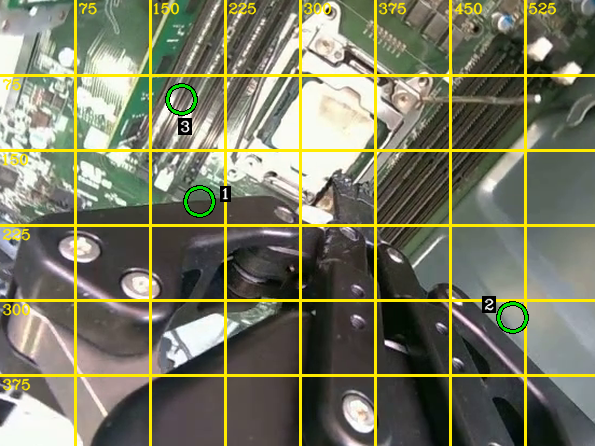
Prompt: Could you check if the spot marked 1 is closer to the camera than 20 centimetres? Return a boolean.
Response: true

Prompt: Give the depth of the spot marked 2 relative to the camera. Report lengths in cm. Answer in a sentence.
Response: In camera coordinates, the spot marked 2 has a depth of 17.7 centimetres.

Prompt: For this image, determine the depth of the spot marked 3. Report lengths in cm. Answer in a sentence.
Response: The depth of the spot marked 3 is 21.0 centimetres.

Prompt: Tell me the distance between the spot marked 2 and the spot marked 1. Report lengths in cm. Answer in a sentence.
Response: The vector from the spot marked 2 to the spot marked 1 has a length of 14.4 centimetres.

